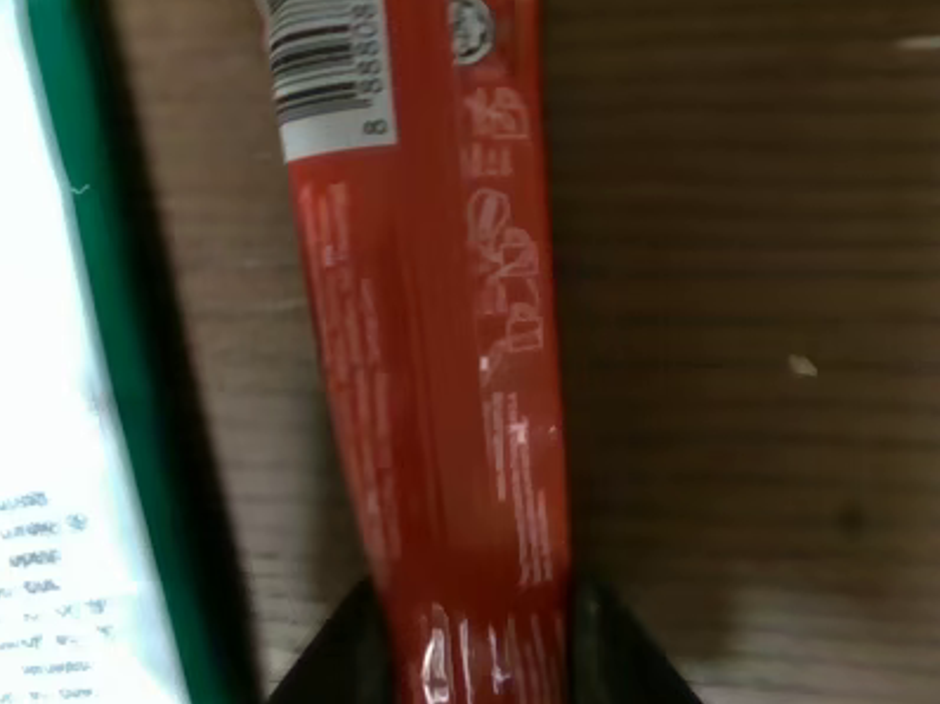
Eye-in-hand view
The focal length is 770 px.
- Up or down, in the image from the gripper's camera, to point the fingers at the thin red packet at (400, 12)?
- up
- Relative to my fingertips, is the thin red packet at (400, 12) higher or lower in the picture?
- higher
